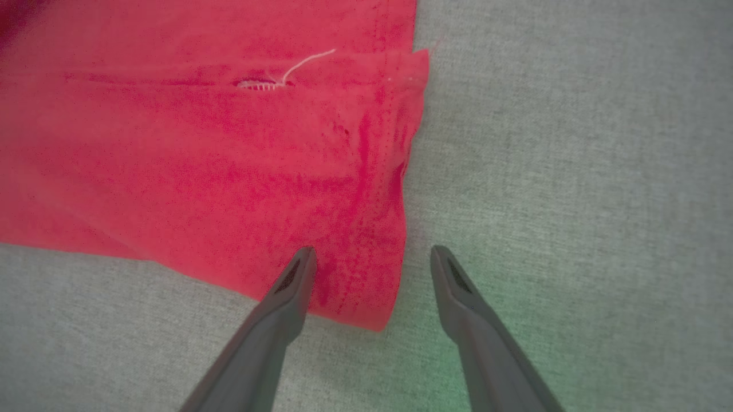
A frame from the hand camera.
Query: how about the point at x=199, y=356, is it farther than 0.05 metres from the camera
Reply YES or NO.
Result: YES
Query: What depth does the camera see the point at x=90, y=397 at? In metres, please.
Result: about 0.129 metres
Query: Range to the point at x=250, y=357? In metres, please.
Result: about 0.062 metres
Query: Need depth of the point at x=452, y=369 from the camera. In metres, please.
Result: about 0.109 metres
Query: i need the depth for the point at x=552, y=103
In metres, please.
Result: about 0.125 metres
